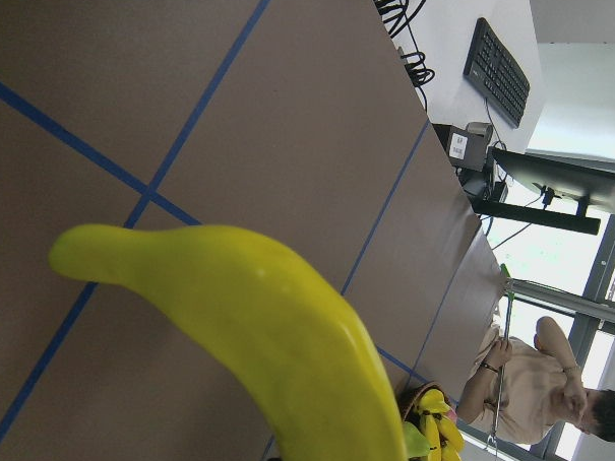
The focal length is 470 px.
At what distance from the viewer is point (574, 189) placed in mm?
1069

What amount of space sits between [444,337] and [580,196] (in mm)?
466

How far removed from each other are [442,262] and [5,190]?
87.3 centimetres

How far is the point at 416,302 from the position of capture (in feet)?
3.261

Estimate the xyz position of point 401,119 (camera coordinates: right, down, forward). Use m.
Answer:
(0.156, -0.186, 0.784)

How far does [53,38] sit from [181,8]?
0.125 m

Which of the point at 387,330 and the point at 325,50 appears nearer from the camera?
the point at 325,50

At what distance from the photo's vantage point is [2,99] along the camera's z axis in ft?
1.174

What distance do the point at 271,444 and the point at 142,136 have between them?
51.1cm

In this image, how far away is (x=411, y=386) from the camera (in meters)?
1.079

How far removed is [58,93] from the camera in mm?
387

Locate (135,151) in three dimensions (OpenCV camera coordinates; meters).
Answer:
(-0.163, -0.075, 0.448)

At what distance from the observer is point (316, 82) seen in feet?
2.005

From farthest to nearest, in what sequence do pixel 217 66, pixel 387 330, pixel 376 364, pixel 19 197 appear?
pixel 387 330 > pixel 217 66 > pixel 19 197 > pixel 376 364

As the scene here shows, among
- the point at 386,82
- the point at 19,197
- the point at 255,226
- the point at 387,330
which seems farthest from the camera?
the point at 387,330

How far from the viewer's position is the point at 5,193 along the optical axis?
1.229 ft

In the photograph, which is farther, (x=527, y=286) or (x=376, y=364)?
(x=527, y=286)

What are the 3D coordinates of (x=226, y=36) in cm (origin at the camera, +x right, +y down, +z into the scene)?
(-8.5, -20.3, 49.3)

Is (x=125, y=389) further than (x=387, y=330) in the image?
No

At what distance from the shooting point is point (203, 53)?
47.8 cm

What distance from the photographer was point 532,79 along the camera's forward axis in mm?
1522

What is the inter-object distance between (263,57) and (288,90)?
0.055 metres

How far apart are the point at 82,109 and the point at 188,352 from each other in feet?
0.969
